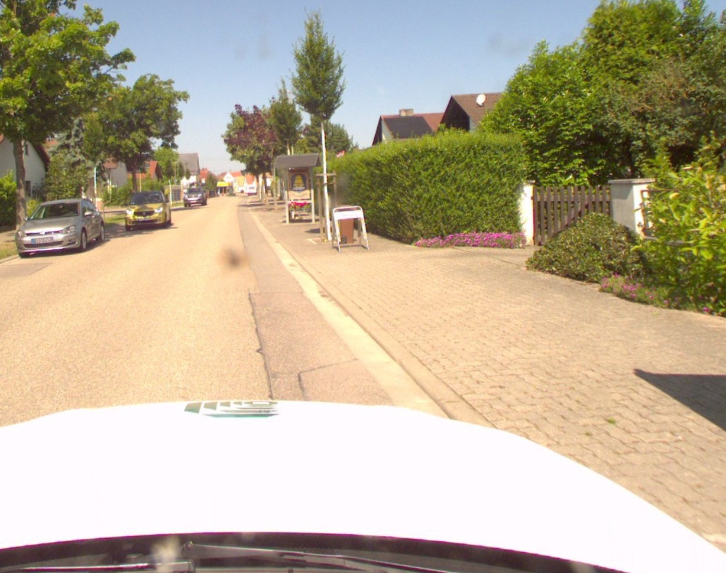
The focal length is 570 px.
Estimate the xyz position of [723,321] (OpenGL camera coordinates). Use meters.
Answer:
(3.26, -0.24, -6.53)

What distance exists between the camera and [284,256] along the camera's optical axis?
12637 mm

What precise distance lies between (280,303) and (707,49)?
13.1 metres

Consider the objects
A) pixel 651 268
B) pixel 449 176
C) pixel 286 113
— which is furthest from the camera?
pixel 286 113

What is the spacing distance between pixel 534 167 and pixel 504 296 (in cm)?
858

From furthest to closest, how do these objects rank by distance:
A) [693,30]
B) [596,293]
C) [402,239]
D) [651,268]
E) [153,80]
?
1. [153,80]
2. [693,30]
3. [402,239]
4. [651,268]
5. [596,293]

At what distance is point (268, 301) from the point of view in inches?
303

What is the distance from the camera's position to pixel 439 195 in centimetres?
1337

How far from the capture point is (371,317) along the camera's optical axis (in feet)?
22.6

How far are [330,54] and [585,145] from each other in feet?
22.8

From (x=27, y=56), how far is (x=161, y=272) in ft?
28.2

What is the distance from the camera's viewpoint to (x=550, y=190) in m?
14.9

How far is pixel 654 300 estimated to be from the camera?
7240 mm

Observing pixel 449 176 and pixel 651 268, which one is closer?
pixel 651 268

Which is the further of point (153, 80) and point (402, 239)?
point (153, 80)

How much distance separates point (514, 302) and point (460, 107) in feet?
162

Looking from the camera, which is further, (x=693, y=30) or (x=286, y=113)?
(x=286, y=113)

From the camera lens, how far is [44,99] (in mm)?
16251

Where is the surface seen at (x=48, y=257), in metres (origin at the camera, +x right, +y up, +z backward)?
(-7.74, 0.55, -12.99)

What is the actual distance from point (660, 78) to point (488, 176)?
4154 millimetres

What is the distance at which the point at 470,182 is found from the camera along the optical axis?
44.3ft

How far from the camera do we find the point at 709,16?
15.7 m

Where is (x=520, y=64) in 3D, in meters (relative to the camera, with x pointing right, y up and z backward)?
(3.96, 5.69, -15.52)
